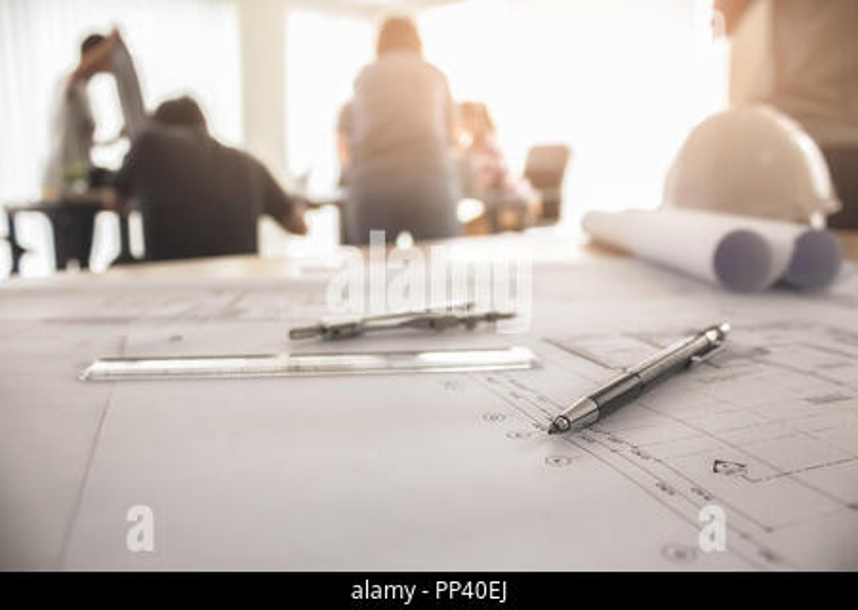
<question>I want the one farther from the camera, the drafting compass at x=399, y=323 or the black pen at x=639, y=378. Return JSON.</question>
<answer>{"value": "drafting compass"}</answer>
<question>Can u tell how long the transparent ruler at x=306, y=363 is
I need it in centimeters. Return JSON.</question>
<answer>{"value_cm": 21.7}</answer>
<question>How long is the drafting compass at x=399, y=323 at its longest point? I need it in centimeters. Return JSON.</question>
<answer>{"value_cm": 12.0}</answer>
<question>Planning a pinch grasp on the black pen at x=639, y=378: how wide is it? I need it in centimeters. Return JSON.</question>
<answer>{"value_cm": 1.1}</answer>
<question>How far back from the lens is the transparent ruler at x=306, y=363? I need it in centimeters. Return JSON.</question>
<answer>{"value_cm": 53.0}</answer>
